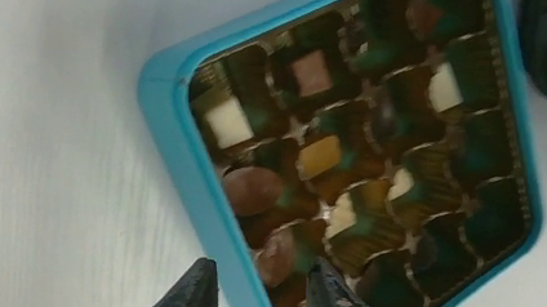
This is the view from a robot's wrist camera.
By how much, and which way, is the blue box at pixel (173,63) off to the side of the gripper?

left by 3.6 cm

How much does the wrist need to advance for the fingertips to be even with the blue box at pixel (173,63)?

roughly 10.5 cm

